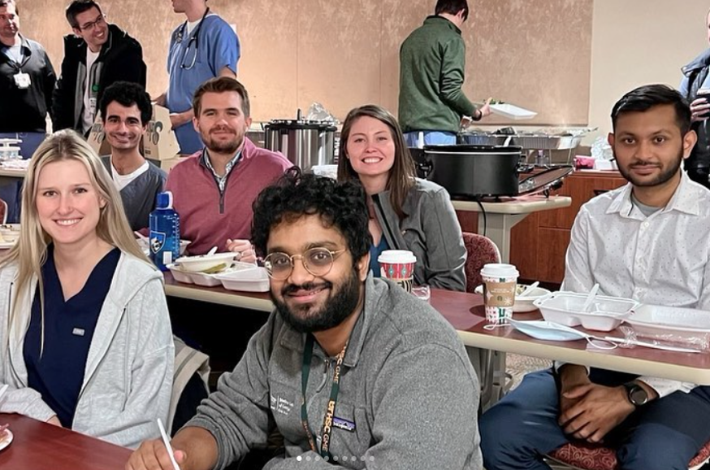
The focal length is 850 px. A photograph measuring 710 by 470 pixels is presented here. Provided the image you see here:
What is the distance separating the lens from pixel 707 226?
2.20 metres

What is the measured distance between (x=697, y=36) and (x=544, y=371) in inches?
169

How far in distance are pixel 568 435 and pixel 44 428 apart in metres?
1.21

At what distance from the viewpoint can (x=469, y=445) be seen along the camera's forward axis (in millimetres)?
1396

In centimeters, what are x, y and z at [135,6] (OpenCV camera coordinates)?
(-238, -247, 924)

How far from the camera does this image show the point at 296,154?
4344 mm

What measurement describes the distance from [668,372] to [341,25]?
21.1ft

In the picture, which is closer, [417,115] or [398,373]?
[398,373]

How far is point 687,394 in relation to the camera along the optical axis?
6.72ft

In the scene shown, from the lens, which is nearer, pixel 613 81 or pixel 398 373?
pixel 398 373

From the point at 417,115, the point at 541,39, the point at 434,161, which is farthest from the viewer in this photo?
the point at 541,39

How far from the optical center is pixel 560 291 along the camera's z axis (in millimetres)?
2277

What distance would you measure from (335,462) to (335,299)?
296 millimetres

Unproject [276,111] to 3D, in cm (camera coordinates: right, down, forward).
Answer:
(-76, -120, 830)

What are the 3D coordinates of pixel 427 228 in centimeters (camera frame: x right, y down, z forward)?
(24, -2, 284)

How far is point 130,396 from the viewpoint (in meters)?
1.90

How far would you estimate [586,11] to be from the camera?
627 centimetres

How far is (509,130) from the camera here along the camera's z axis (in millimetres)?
6090

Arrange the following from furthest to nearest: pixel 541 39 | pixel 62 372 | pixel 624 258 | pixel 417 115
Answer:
pixel 541 39 → pixel 417 115 → pixel 624 258 → pixel 62 372

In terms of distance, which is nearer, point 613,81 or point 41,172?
point 41,172

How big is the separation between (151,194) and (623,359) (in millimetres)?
2324

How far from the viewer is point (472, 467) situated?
1.47 meters

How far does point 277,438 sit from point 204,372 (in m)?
0.32
